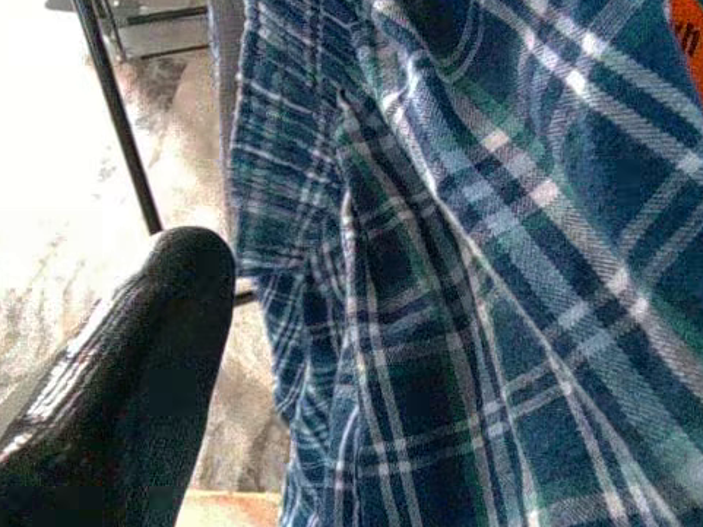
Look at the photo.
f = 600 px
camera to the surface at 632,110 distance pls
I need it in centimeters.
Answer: 5.9 centimeters.
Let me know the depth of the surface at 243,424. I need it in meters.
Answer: 0.782 meters.
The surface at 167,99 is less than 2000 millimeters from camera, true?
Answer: Yes.
